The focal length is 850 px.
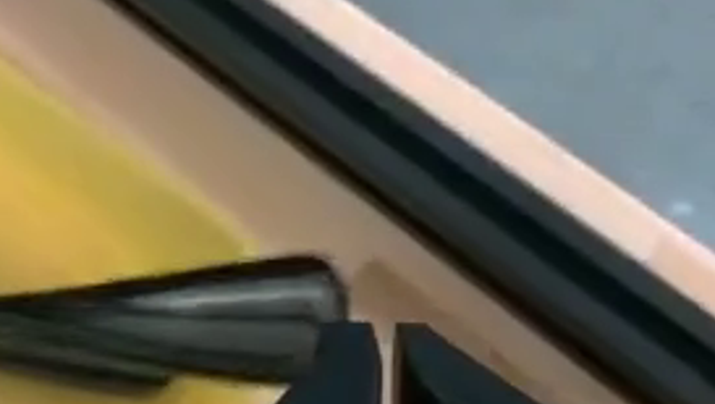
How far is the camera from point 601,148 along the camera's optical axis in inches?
45.26

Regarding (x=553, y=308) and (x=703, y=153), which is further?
(x=703, y=153)

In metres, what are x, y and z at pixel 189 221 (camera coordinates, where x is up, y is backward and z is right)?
(-0.004, -0.190, -0.038)

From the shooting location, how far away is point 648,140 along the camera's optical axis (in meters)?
1.155

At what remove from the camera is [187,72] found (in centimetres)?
21.8

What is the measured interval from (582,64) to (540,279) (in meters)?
1.078

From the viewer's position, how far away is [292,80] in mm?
201

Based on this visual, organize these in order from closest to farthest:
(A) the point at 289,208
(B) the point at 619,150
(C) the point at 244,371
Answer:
(C) the point at 244,371
(A) the point at 289,208
(B) the point at 619,150

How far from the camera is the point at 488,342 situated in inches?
7.48

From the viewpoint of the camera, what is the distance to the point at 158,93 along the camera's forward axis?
0.710 feet

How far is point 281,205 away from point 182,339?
0.080 meters

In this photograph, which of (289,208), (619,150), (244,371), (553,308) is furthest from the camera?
(619,150)

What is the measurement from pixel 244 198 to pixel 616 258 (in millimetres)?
86

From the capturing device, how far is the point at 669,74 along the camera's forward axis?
3.938ft

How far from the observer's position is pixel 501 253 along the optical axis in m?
0.183

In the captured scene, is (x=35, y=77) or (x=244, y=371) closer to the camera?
(x=244, y=371)

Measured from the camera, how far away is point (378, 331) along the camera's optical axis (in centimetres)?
19.1

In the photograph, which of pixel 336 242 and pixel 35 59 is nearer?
pixel 336 242

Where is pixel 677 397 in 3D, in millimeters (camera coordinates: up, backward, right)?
(-39, -173, 64)

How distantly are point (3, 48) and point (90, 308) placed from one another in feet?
0.390

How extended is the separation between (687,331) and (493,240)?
0.140 ft

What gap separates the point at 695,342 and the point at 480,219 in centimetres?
5.0

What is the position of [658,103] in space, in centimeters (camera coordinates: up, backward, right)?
(13.3, -118.0, 40.7)
